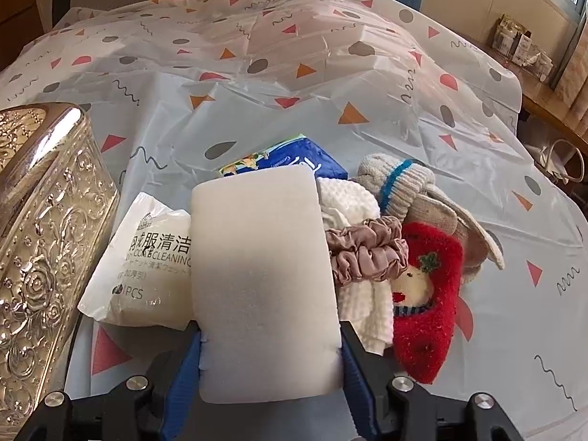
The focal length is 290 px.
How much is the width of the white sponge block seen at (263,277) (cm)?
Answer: 5.6 cm
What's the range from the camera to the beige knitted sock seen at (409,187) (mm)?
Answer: Depth: 170 mm.
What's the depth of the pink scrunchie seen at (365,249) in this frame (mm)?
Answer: Close to 148 mm.
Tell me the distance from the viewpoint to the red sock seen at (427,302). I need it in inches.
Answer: Roughly 5.7 in.
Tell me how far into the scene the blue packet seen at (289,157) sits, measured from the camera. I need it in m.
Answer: About 0.196 m.
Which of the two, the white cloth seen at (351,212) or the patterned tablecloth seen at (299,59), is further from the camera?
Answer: The patterned tablecloth sits farther back.
